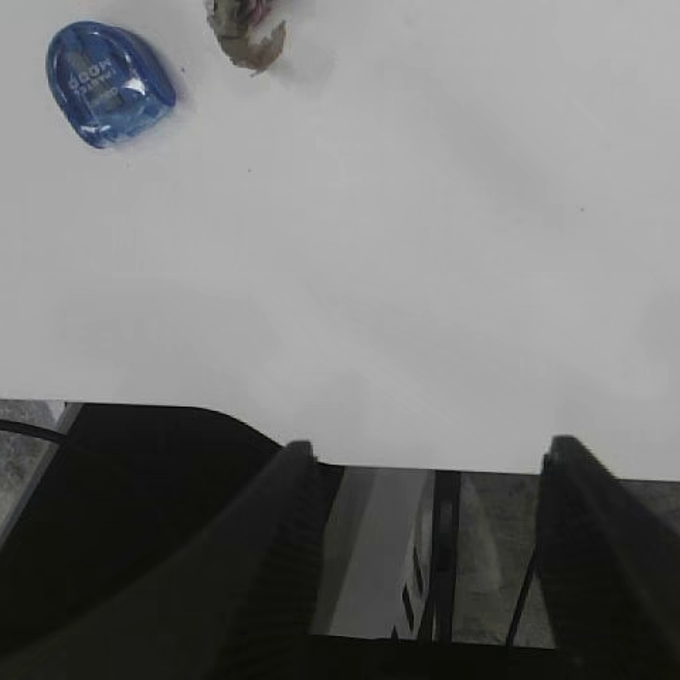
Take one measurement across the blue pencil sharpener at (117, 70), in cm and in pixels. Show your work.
True size ≈ 3.7 cm
Edges: (59, 106), (150, 51)
Size in the image = √((150 − 59)² + (106 − 51)²) = 106 px
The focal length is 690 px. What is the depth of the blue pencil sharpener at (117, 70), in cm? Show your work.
Depth = focal length × true size ÷ size in the image = 690 × 3.7 ÷ 106 = 24.1 cm
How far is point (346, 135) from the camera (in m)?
0.263
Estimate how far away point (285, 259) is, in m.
0.277
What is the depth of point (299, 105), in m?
0.261
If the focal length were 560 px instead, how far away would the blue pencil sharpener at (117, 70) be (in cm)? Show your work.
Depth = focal length × true size ÷ size in the image = 560 × 3.7 ÷ 106 = 19.5 cm
